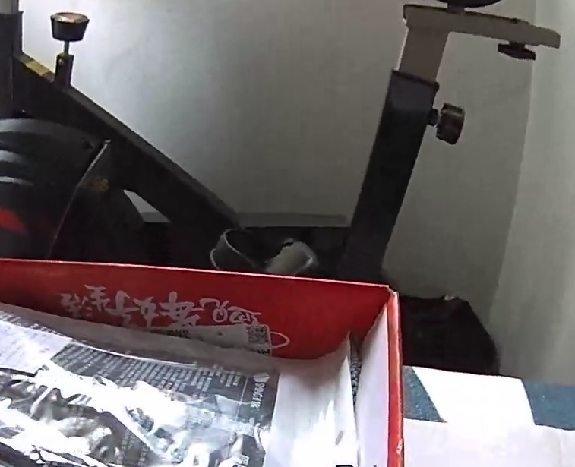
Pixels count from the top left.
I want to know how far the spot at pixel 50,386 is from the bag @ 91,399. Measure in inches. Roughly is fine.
Approximately 1 in
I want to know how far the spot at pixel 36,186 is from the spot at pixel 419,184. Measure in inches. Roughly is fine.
Approximately 27 in
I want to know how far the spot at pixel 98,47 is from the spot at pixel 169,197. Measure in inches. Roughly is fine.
Approximately 16 in
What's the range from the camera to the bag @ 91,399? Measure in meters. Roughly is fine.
Approximately 0.26 m
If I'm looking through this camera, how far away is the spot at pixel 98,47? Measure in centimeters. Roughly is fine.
Approximately 103 cm
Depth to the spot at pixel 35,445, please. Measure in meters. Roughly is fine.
Approximately 0.23 m
